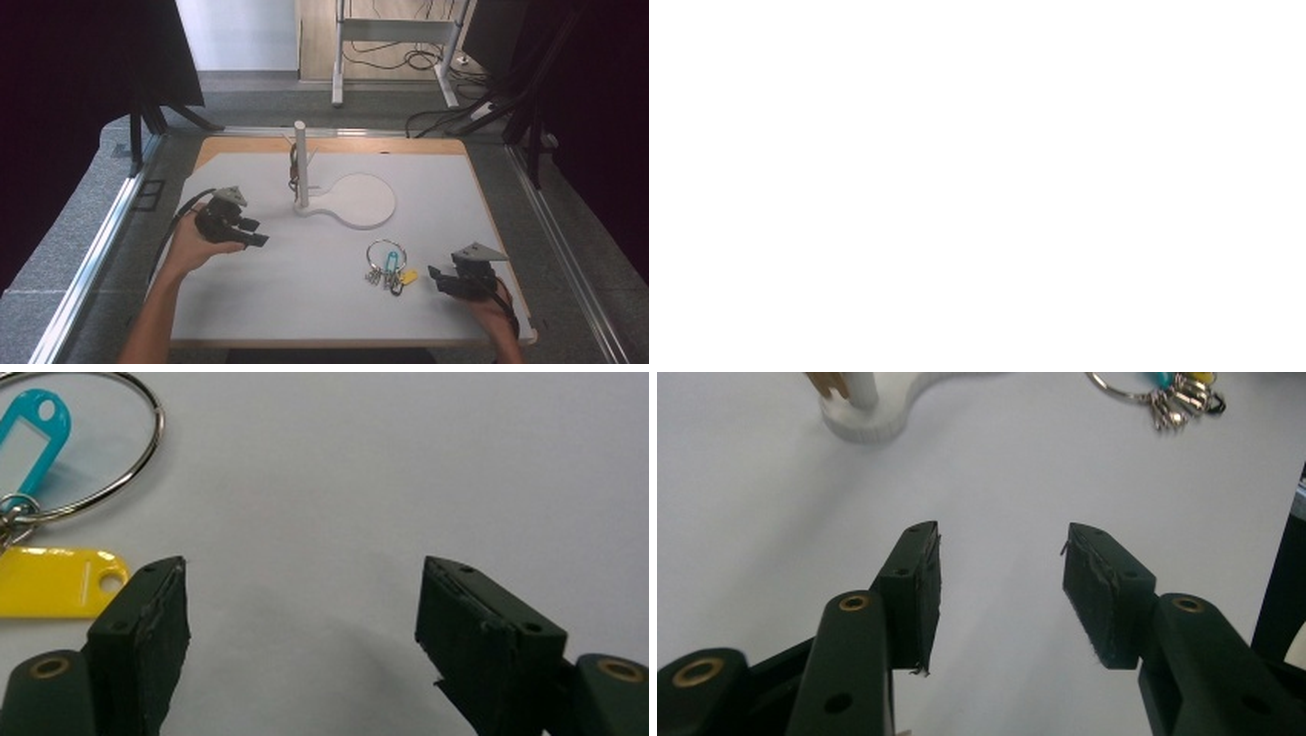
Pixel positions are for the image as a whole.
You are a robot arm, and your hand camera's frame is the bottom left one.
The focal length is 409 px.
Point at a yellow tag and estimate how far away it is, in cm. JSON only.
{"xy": [42, 583], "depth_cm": 12.1}
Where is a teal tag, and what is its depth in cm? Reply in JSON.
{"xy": [16, 449], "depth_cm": 13.5}
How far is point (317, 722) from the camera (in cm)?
11.2
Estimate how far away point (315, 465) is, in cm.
16.0
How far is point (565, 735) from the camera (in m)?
0.06
